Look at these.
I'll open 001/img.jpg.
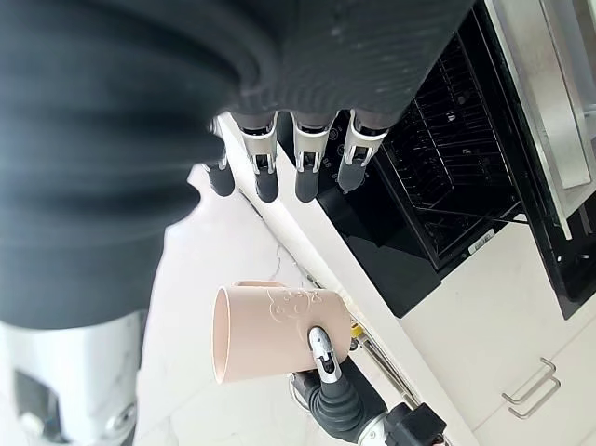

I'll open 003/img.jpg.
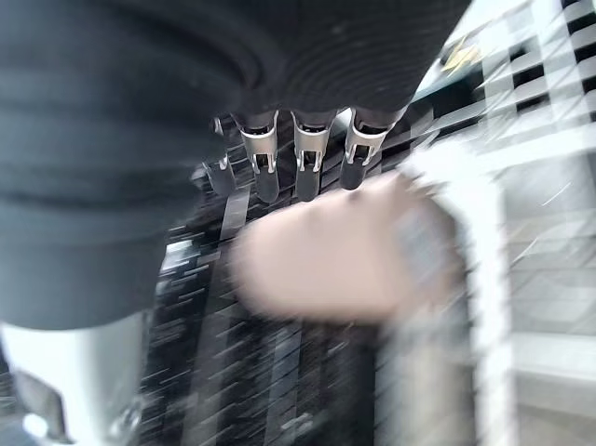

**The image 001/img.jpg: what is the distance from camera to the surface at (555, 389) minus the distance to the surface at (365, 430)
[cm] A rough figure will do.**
40 centimetres

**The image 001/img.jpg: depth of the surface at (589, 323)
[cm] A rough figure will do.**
69 centimetres

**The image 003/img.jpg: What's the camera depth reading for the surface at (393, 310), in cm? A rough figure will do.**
14 centimetres

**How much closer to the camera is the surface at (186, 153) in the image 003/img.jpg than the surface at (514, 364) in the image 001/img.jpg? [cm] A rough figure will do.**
59 centimetres

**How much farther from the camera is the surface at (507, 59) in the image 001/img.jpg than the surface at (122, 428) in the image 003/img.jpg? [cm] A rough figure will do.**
5 centimetres

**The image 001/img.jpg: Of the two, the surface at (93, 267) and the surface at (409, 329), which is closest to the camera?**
the surface at (93, 267)

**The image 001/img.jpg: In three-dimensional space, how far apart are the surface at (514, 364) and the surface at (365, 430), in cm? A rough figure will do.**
58 centimetres

